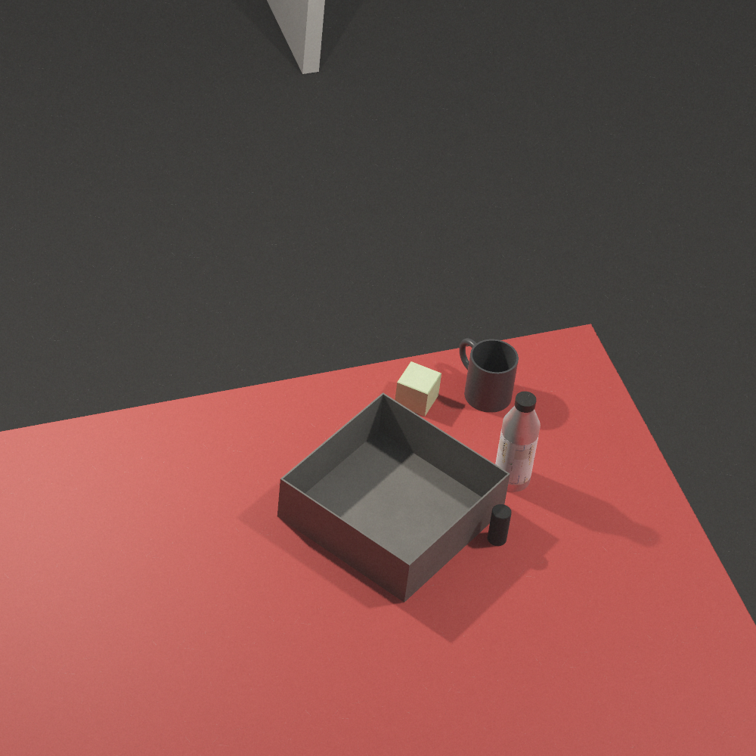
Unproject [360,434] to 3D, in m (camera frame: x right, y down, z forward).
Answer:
(-0.026, 0.083, 3.727)

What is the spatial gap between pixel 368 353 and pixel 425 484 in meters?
1.25

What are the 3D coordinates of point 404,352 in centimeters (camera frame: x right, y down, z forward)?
(5.2, -4.9, 494.9)

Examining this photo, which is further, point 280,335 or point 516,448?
point 280,335

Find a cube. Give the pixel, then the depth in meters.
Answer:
(418, 388), 3.777 meters

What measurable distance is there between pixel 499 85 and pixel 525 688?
2.34 metres

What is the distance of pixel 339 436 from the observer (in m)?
3.67

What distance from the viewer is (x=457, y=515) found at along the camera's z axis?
3.67m

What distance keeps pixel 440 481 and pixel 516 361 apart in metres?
0.22

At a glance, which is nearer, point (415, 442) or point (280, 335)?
point (415, 442)

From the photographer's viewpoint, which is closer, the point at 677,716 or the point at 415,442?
the point at 677,716

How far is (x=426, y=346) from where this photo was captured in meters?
4.97

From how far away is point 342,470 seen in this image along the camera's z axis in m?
3.71

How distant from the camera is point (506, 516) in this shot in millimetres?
3600

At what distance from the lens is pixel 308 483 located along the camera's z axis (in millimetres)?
3666

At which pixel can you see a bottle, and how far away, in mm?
(518, 441), 3639 mm

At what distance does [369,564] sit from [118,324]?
1.51 m

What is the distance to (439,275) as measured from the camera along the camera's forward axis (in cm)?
511.0

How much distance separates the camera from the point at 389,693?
3.44 m
